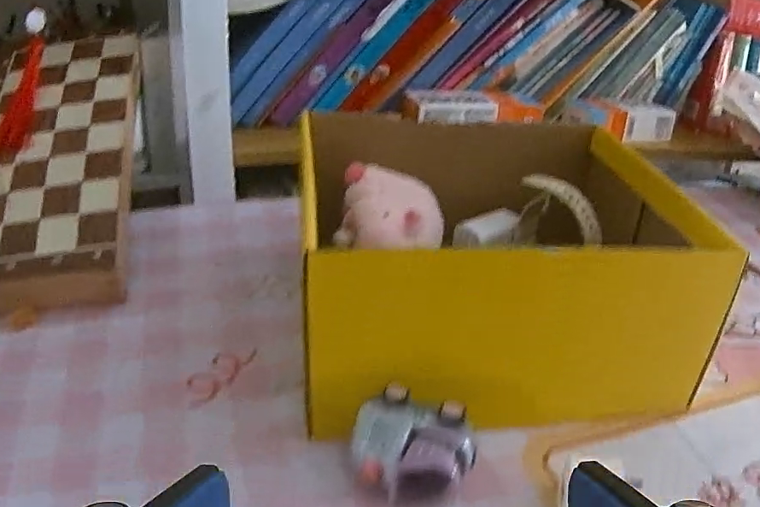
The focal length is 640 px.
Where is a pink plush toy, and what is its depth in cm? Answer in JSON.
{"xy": [391, 209], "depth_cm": 40.2}
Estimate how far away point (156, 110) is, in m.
0.586
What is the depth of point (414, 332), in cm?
30.7
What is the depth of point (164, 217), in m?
0.544
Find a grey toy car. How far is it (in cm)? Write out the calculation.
Location: (410, 452)
Endpoints: (354, 430), (472, 466)
Span in pixels = sqrt((472 - 354)^2 + (466 - 430)^2) = 123 px
Physical span ≈ 6.1 cm
Distance = focal length * physical span / span in pixels = 640 * 6.1 / 123 = 31.7 cm
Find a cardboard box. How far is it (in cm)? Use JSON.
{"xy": [567, 333], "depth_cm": 32.3}
